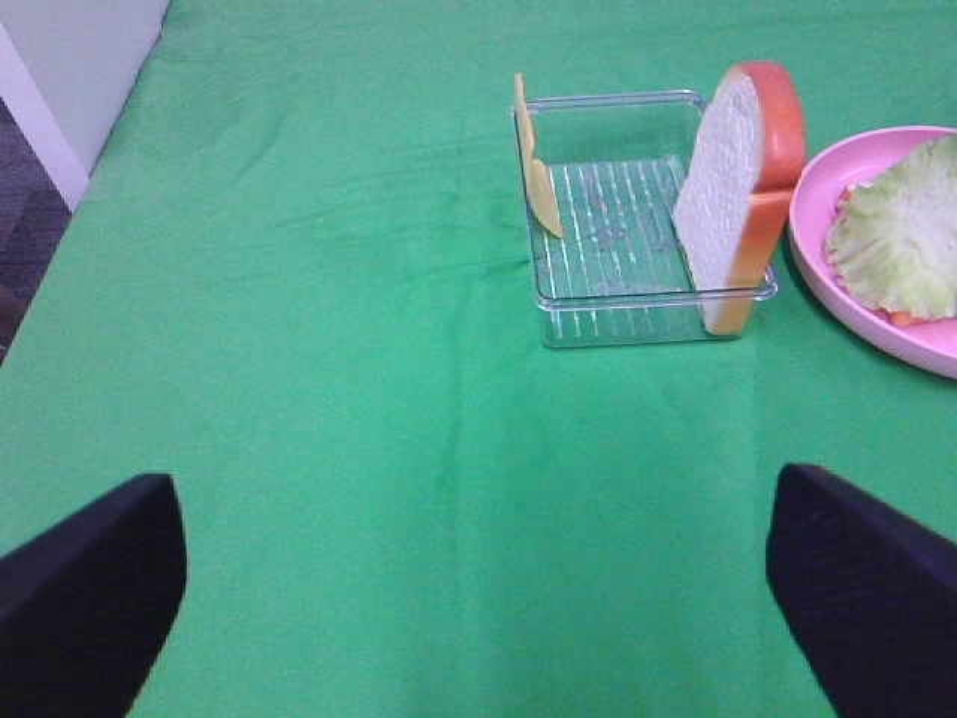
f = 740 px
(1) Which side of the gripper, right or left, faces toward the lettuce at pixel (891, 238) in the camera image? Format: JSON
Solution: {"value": "right"}
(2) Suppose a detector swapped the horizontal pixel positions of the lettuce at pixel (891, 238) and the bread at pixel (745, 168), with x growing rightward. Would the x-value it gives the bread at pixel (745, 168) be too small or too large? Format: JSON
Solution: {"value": "too large"}
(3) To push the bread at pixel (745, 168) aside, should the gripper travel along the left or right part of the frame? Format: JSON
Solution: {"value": "right"}
